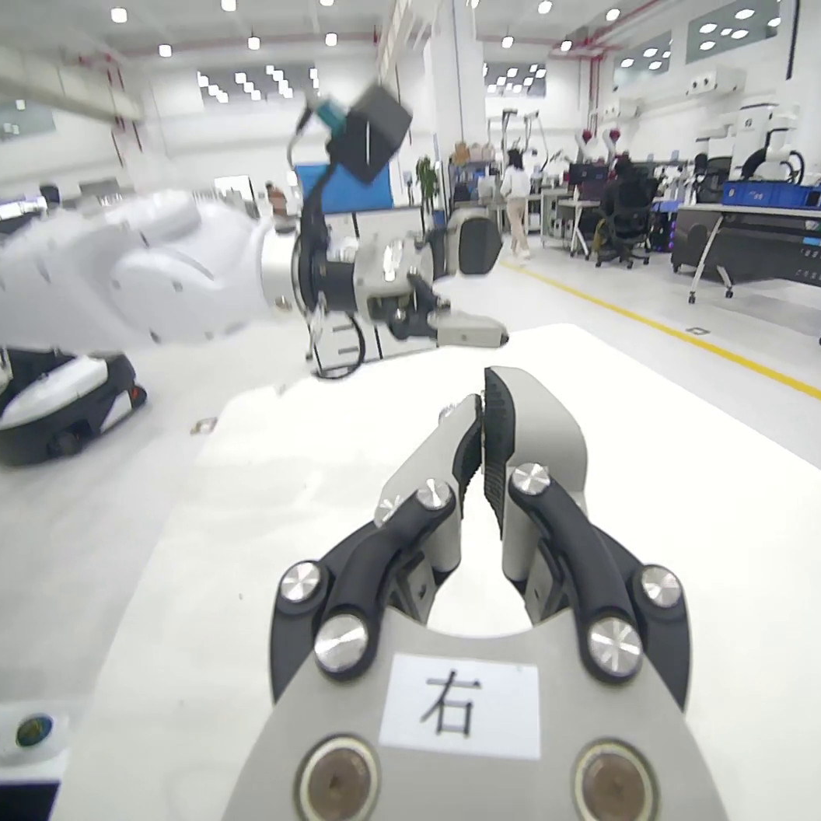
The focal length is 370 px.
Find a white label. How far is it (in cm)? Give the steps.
Pixel: (443, 705)
Edge pixels: (385, 699), (539, 713)
Apparent size = √((539 − 385)² + (713 − 699)²) = 155 px
Actual size ≈ 2.1 cm
Depth = focal length × actual size / apparent size = 370 × 2.1 / 155 = 5.0 cm
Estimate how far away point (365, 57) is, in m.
5.115
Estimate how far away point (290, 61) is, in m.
4.891
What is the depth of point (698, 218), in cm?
322.3
